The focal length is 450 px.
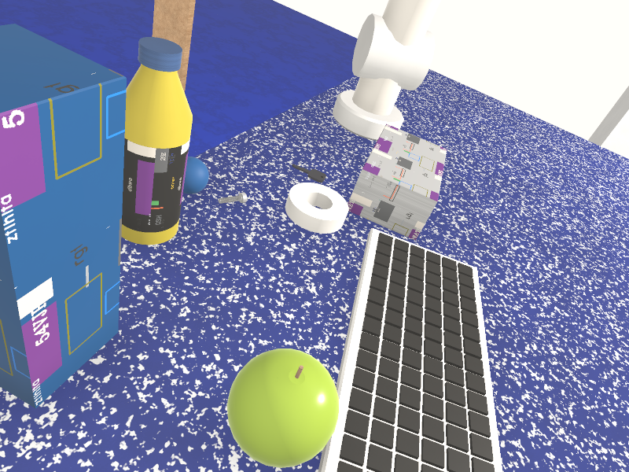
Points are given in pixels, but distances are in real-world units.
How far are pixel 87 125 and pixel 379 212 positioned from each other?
37.7 cm

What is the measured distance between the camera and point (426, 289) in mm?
447

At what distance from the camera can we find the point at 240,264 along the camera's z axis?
42.2 centimetres

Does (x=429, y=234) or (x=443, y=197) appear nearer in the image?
(x=429, y=234)

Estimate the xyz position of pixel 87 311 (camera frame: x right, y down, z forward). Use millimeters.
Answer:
(-141, 47, 278)

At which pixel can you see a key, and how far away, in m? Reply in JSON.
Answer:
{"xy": [312, 174], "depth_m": 0.584}

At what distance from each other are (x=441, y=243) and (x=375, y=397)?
26.9 centimetres

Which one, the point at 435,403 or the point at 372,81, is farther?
the point at 372,81

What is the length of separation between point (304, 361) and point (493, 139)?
77.6 centimetres

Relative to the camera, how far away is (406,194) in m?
0.511

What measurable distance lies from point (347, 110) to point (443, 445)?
529 millimetres

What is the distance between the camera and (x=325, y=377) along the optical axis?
0.280m

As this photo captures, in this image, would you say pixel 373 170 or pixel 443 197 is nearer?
pixel 373 170

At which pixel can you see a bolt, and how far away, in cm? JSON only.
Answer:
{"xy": [235, 198], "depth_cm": 48.7}

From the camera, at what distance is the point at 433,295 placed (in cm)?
44.4

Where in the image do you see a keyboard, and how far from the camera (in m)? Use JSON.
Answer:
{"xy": [414, 368], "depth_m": 0.368}

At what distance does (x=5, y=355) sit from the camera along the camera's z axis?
0.252 meters

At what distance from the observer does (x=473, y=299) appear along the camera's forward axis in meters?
0.458

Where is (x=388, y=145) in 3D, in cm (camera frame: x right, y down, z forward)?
(9.7, -11.7, 58.0)

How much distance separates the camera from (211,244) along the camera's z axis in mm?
432
